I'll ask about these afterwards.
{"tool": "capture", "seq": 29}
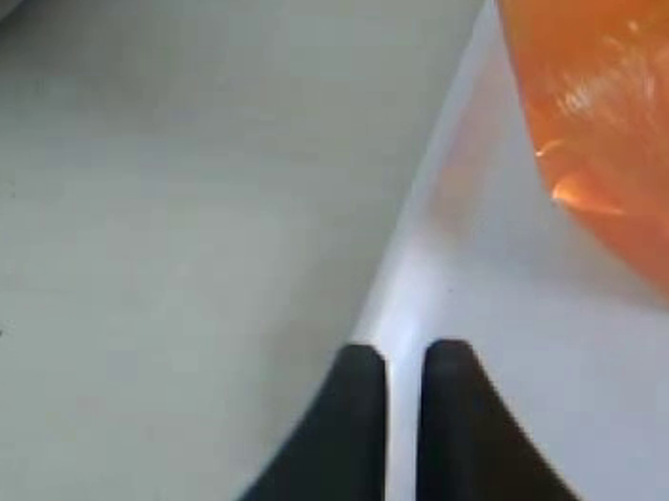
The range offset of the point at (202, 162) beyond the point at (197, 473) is 4.1 centimetres.
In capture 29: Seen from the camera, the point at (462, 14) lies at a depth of 30.6 centimetres.
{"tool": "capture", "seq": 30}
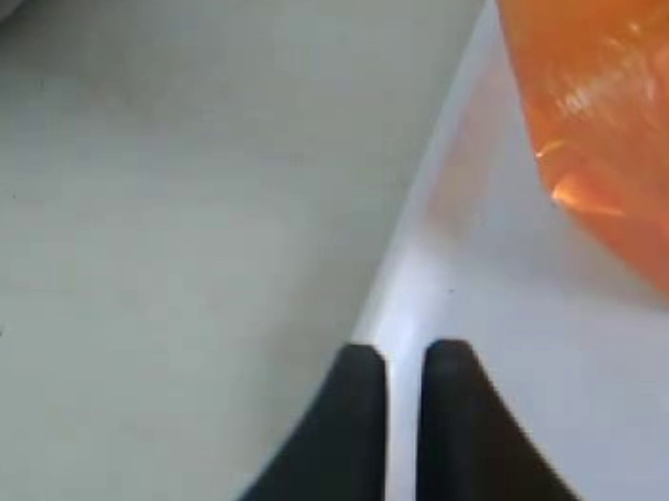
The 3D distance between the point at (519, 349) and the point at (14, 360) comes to 15.3 centimetres.
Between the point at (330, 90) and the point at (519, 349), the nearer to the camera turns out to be the point at (519, 349).
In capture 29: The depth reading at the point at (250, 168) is 30.4 centimetres.
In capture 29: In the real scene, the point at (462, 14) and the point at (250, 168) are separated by 8.7 centimetres, point to point.
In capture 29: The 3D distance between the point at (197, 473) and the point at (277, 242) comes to 6.9 centimetres.
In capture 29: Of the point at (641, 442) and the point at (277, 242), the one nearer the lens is the point at (641, 442).
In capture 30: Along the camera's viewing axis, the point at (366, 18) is 31.6 centimetres out.
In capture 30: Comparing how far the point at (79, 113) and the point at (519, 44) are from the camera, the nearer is the point at (519, 44).
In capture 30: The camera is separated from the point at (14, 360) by 29.9 centimetres.
